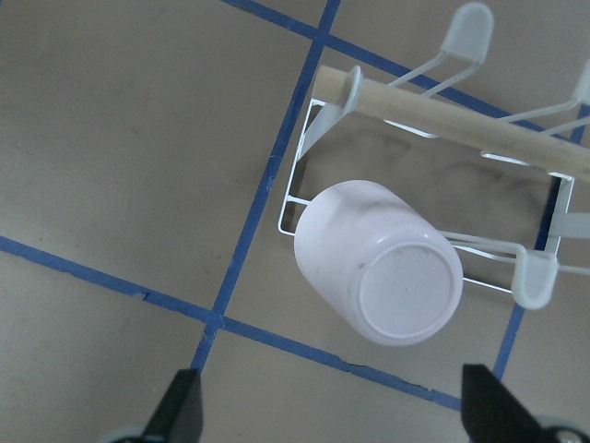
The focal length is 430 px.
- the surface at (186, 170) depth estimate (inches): 13.0
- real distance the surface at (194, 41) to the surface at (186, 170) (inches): 3.9
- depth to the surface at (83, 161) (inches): 12.7
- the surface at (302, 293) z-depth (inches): 13.4
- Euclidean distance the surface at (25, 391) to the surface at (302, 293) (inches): 8.7
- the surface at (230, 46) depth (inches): 13.1
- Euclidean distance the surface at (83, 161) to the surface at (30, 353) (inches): 5.9
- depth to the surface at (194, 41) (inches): 13.0
